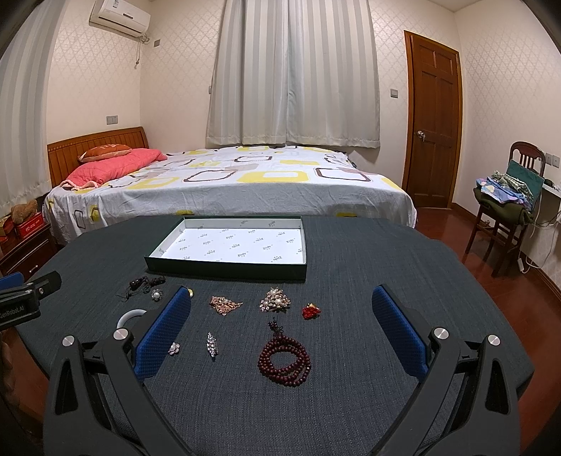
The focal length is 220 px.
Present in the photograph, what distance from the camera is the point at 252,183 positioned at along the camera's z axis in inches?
28.65

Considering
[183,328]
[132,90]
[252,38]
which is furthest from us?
[132,90]

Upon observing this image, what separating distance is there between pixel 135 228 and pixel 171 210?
17.2 cm

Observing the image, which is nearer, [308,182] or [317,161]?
[308,182]

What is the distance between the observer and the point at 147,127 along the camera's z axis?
77.22 inches

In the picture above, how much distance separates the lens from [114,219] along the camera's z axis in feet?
2.569

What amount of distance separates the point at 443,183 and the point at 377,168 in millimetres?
910

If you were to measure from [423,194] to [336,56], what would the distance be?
5.683 ft

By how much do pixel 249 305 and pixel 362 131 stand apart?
6.587 feet

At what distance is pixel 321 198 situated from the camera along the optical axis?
2.340 feet

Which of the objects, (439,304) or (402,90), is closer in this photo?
(439,304)

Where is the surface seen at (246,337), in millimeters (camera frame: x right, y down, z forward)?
(-48, 151, 275)

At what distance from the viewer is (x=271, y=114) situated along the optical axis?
1.829 m

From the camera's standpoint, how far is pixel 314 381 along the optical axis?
0.689ft

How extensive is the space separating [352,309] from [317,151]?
5.349 ft

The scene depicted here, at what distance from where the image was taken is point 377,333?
26.8 cm

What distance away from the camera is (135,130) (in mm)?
1838

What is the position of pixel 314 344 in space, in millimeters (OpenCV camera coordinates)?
(45, 156, 263)

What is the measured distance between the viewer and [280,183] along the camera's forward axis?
718mm

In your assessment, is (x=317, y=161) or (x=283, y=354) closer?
(x=283, y=354)

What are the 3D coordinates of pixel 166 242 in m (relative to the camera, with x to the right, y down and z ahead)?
(-0.275, 0.036, 0.476)

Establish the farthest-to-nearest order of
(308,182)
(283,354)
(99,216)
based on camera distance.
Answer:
1. (99,216)
2. (308,182)
3. (283,354)

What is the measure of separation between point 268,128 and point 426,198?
1.891 meters
